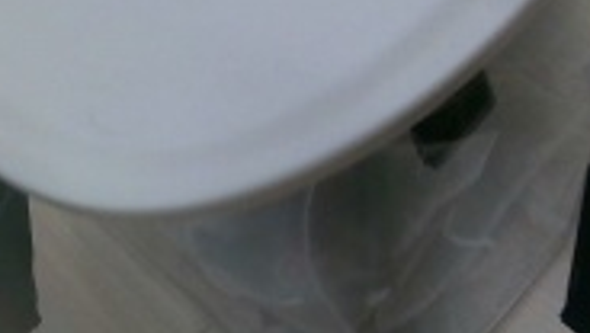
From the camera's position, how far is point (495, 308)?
0.16 meters

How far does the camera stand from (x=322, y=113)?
73 millimetres

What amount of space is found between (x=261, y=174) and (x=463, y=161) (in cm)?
4.5

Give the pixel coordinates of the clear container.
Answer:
[392, 270]

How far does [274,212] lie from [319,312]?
0.085 feet

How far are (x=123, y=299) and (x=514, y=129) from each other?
123 millimetres

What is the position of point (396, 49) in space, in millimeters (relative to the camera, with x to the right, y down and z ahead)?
(11, -12, 75)

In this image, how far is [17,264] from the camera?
0.290 ft

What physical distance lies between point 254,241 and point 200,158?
0.117 ft

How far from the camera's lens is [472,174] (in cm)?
11.0

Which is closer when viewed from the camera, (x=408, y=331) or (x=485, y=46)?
(x=485, y=46)

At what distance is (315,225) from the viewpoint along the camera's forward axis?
9.9 cm

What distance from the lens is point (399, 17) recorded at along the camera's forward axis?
0.254ft

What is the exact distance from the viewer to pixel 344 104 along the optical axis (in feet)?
0.24

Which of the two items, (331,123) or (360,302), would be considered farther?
(360,302)

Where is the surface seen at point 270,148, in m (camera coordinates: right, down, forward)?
(-0.003, -0.002, 0.072)

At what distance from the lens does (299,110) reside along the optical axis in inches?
2.90
